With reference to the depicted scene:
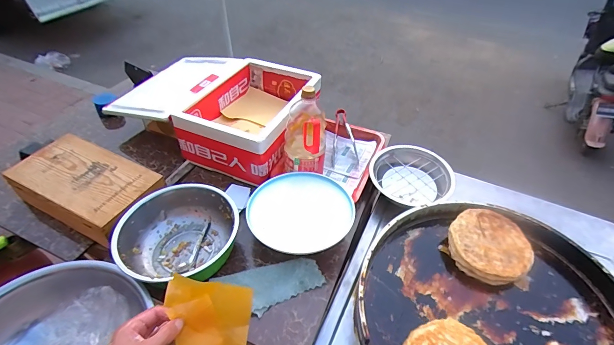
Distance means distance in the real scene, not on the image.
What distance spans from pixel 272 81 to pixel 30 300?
0.892 meters

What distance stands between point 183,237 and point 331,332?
0.423 m

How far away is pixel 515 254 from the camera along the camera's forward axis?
73.9 cm

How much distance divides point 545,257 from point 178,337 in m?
0.809

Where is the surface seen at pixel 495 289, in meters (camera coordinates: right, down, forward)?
(0.418, 0.260, 0.731)

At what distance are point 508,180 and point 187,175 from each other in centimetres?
246.6

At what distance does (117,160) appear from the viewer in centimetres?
85.4

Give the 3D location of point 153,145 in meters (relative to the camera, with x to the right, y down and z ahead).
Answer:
(-0.493, -0.087, 1.060)

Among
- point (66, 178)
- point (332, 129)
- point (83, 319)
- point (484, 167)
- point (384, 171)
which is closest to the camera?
point (83, 319)

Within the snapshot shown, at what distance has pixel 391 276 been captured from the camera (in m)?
0.754

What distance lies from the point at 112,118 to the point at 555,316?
1375 millimetres

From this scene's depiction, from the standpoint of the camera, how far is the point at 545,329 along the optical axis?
67.1 cm

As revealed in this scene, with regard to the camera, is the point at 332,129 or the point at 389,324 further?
the point at 332,129

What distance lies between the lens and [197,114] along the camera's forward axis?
3.288ft

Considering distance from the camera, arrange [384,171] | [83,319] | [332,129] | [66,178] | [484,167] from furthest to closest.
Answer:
[484,167] > [332,129] > [384,171] > [66,178] > [83,319]

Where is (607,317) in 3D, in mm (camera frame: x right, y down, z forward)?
(629, 304, 690)

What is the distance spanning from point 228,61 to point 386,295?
97.6cm

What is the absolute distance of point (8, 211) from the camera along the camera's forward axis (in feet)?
2.736

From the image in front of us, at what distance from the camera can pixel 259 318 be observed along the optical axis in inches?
26.85

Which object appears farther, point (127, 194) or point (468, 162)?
point (468, 162)

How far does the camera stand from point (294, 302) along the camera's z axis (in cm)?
71.2

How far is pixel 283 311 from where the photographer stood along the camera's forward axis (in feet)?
2.289

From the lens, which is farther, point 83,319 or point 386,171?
point 386,171
